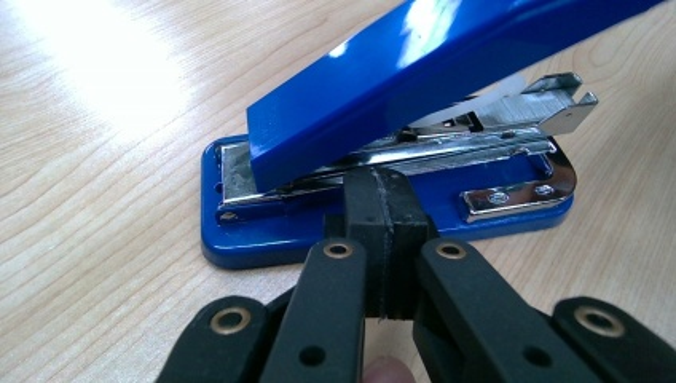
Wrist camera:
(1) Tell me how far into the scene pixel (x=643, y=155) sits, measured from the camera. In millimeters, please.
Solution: 153 mm
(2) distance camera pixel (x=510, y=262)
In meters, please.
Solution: 0.119 m
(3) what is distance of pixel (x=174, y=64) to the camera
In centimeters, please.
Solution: 16.7 cm
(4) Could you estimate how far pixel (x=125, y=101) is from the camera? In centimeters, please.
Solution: 15.1 cm
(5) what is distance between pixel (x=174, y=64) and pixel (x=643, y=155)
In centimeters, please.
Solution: 22.1 cm
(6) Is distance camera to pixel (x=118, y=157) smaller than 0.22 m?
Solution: yes
